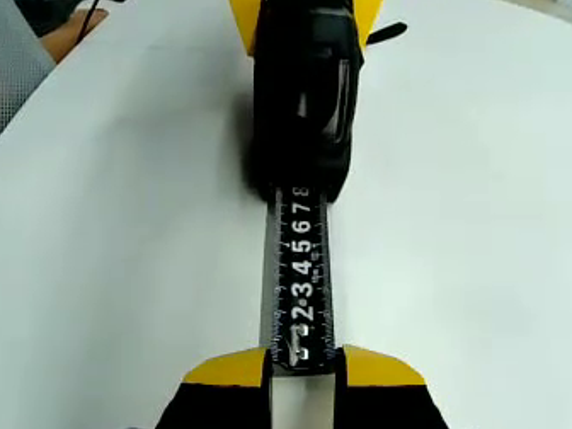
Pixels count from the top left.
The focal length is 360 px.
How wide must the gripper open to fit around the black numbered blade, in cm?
2.1 cm

